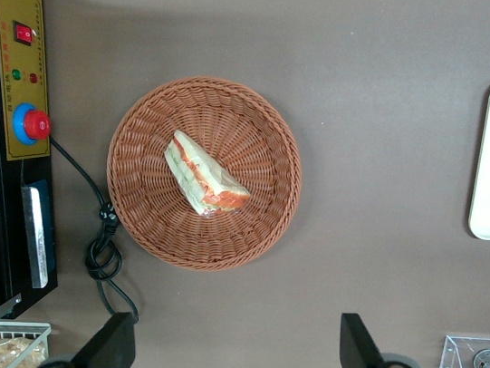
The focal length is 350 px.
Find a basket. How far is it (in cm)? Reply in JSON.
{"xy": [228, 119], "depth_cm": 54.8}
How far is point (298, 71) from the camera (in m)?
0.55
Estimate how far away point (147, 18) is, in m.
0.53
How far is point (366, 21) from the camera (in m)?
0.53
